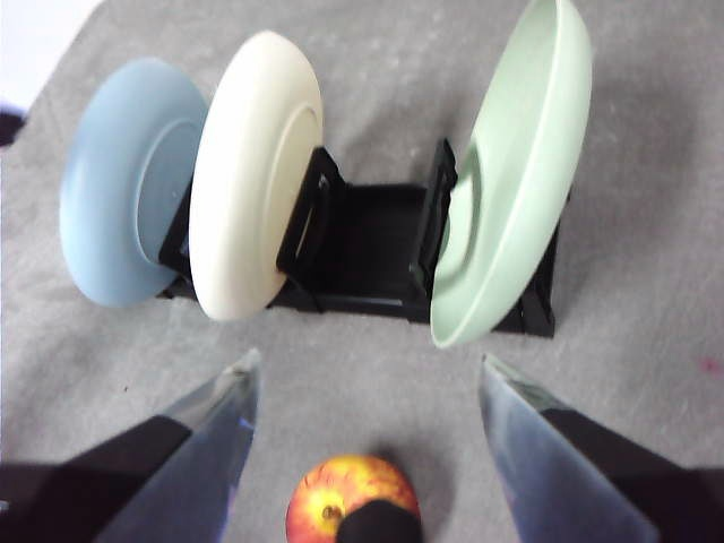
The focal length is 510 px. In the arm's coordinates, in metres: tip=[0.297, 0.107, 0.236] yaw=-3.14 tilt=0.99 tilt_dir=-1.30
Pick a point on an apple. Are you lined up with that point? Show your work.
Apple: at (341, 485)
Spot straight below the gripper: (511, 515)
Gap right in the picture ~ -0.081 m
Gap up in the picture ~ 0.010 m
Picture right, in the arm's axes = (cos(yaw), sin(yaw)) = (cos(-3.14), sin(-3.14)) = (-1.000, -0.002)
Picture up, in the arm's axes = (-sin(yaw), cos(yaw)) = (0.002, -1.000)
Move = gap right * picture right + gap up * picture up = -0.081 * (-1.000, -0.002) + 0.010 * (0.002, -1.000) = (0.081, -0.010) m
New position = tip + move = (0.297, 0.107) + (0.081, -0.010) = (0.378, 0.097) m
Distance to move = sqrt(0.081**2 + (-0.010)**2) = 0.082 m
Lined up (within 0.02 m)? 0.082 >= 0.02, so no
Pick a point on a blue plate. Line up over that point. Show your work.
Blue plate: at (129, 169)
Spot straight below the gripper: (511, 515)
Gap right in the picture ~ -0.213 m
Gap up in the picture ~ 0.210 m
Picture right, in the arm's axes = (cos(yaw), sin(yaw)) = (cos(-3.14), sin(-3.14)) = (-1.000, -0.002)
Picture up, in the arm's axes = (-sin(yaw), cos(yaw)) = (0.002, -1.000)
Move = gap right * picture right + gap up * picture up = -0.213 * (-1.000, -0.002) + 0.210 * (0.002, -1.000) = (0.213, -0.210) m
New position = tip + move = (0.297, 0.107) + (0.213, -0.210) = (0.510, -0.103) m
Distance to move = sqrt(0.213**2 + (-0.210)**2) = 0.299 m
Already lined up (within 0.02 m)? 0.299 >= 0.02, so no
